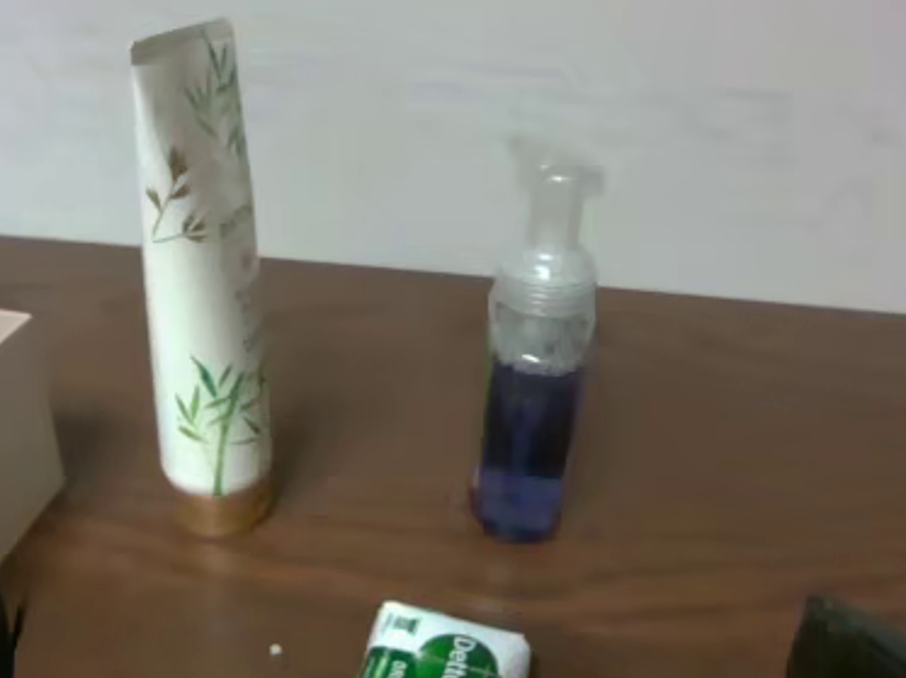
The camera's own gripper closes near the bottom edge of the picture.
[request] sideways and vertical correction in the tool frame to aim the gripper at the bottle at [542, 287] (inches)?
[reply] Aligning the claw with the bottle at [542, 287] in the gripper's frame takes 2.2 inches to the right and 1.2 inches down.
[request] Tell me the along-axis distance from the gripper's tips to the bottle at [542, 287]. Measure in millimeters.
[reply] To be level with the bottle at [542, 287], the gripper must still advance 228 millimeters.
